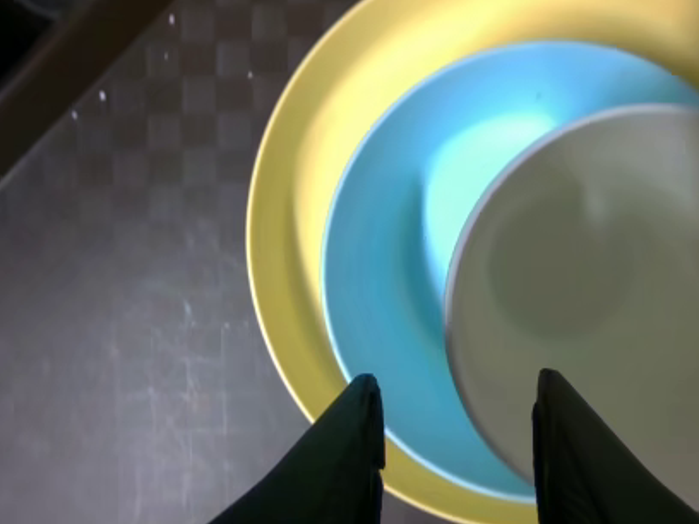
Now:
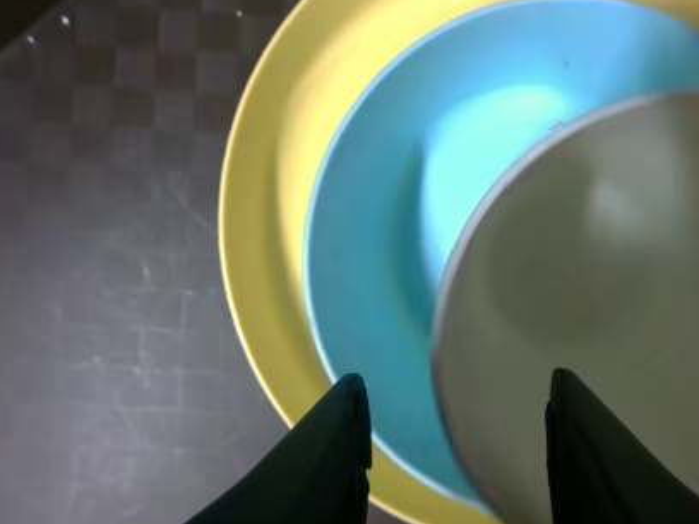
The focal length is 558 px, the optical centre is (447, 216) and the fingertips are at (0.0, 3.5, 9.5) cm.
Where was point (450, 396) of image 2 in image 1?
[470, 392]
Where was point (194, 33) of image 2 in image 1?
[212, 96]
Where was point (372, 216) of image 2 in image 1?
[379, 242]
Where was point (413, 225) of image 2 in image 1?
[418, 246]
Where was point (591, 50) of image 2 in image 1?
[566, 84]
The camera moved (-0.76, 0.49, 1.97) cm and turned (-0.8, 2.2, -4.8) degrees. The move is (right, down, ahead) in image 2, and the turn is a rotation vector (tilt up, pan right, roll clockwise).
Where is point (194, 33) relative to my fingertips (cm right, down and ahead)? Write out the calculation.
Same point in image 1: (212, 96)
Lens distortion: small
With the camera's turn undone = (212, 96) rotated by (0.8, -2.2, 4.8) degrees = (197, 65)
Shift in y = 65 − 33 = 32 px
Pixels from centre = 65 − 216 = -151 px
Depth = (focal length × move down − pixels from centre × move ahead) ÷ shift = (558 × 0.49 − (-151) × 1.97) ÷ 32 = (273.42 − (-297.47)) ÷ 32 = 570.89 ÷ 32 = 17.8 cm
Right of the camera = (x − centre x) × depth ÷ focal length = (194 − 447) × 17.8 ÷ 558 = -8.1 cm
Down from the camera = (y − centre y) × depth ÷ focal length = (33 − 216) × 17.8 ÷ 558 = -5.8 cm
From the fingertips = (right, down, depth) − fingertips = (-8.1, -5.8, 17.8) − (0.0, 3.5, 9.5) = (-8.1, -9.3, 8.3) cm
Would the fingertips close on that exact spot? no
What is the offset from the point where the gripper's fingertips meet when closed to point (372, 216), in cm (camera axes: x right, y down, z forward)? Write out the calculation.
Same point in image 1: (379, 242)
Lens distortion: small
With the camera's turn undone = (379, 242) rotated by (0.8, -2.2, 4.8) degrees = (356, 228)
Shift in x = 356 − 372 = -16 px
Pixels from centre = 356 − 447 = -91 px
Depth = (focal length × move right − pixels from centre × move ahead) ÷ shift = (558 × (-0.76) − (-91) × 1.97) ÷ (-16) = (-424.08 − (-179.27)) ÷ (-16) = -244.81 ÷ (-16) = 15.3 cm
Right of the camera = (x − centre x) × depth ÷ focal length = (372 − 447) × 15.3 ÷ 558 = -2.1 cm
Down from the camera = (y − centre y) × depth ÷ focal length = (216 − 216) × 15.3 ÷ 558 = 0.0 cm
From the fingertips = (right, down, depth) − fingertips = (-2.1, 0.0, 15.3) − (0.0, 3.5, 9.5) = (-2.1, -3.5, 5.8) cm
Would the fingertips close on that exact spot? no
